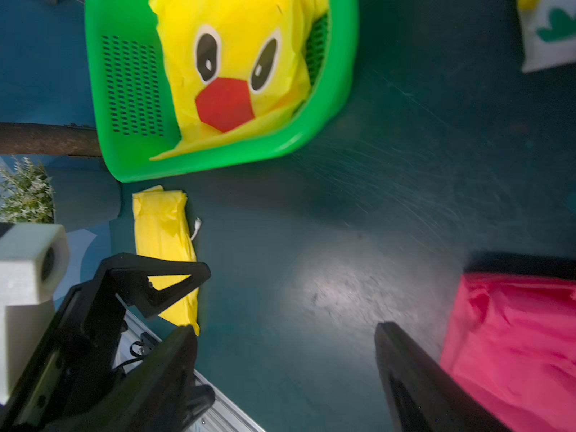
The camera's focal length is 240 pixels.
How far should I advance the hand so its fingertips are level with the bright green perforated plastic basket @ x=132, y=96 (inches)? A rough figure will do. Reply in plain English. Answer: Depth-wise, along the approach, the bright green perforated plastic basket @ x=132, y=96 lies in front of the fingers by 13 in.
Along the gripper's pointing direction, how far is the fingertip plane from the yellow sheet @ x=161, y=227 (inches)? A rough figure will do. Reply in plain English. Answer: Along the tool axis, the yellow sheet @ x=161, y=227 sits beyond the tool tip by 12 in.
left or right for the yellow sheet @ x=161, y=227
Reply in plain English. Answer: For alignment with the yellow sheet @ x=161, y=227, the direction of travel is left.
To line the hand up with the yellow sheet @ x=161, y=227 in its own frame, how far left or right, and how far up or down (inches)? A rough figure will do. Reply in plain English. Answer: To center the yellow sheet @ x=161, y=227 on the tool axis, the gripper moves 8 in to the left and 5 in down.
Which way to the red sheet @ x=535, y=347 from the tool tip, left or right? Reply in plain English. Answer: The lateral correction needed for the red sheet @ x=535, y=347 is to the right.
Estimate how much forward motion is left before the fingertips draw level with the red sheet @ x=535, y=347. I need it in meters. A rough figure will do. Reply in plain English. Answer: The forward distance from the fingertips along the approach axis to the red sheet @ x=535, y=347 is 0.04 m.
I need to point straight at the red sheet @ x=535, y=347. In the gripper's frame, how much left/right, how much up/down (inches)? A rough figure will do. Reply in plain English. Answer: Aligning the claw with the red sheet @ x=535, y=347 in gripper coordinates takes 7 in to the right and 2 in down.
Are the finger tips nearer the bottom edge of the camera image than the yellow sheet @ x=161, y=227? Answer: Yes.
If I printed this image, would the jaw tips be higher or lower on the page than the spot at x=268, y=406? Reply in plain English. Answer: In the image, the jaw tips appear higher than the spot at x=268, y=406.
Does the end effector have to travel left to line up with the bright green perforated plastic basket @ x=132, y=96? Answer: Yes
